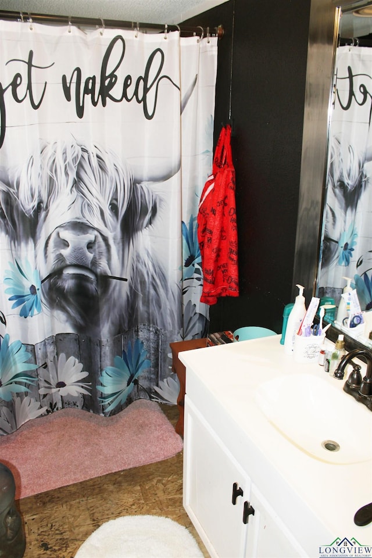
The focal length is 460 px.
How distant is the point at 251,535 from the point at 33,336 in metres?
1.49

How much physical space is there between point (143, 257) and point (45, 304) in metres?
0.56

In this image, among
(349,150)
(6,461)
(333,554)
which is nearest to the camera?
(333,554)

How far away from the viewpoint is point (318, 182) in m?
1.70

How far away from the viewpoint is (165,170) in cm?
231

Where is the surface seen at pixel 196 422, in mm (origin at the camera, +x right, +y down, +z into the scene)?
(39, 523, 1668)

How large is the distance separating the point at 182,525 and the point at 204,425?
2.04 ft

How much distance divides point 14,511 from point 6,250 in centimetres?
114

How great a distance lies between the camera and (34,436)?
8.02ft

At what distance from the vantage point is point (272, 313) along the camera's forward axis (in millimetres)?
2070

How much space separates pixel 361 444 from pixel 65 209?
164 centimetres

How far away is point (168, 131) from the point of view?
2.26 metres

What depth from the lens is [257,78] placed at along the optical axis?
78.2 inches

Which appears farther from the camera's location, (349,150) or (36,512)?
(36,512)

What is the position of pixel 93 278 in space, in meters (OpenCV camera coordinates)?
(-0.48, 0.00, 2.38)

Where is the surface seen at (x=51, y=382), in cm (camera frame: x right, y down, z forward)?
(-74, 57, 252)

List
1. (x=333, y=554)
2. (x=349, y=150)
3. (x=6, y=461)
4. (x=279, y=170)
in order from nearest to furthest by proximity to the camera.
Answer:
(x=333, y=554) → (x=349, y=150) → (x=279, y=170) → (x=6, y=461)

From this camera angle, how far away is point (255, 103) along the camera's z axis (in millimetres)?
2020

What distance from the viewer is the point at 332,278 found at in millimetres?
1723

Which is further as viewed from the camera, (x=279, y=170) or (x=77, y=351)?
(x=77, y=351)

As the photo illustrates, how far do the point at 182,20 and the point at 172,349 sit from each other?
5.94 feet

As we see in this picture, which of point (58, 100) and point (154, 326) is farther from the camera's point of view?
point (154, 326)

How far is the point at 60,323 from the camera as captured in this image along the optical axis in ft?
7.95
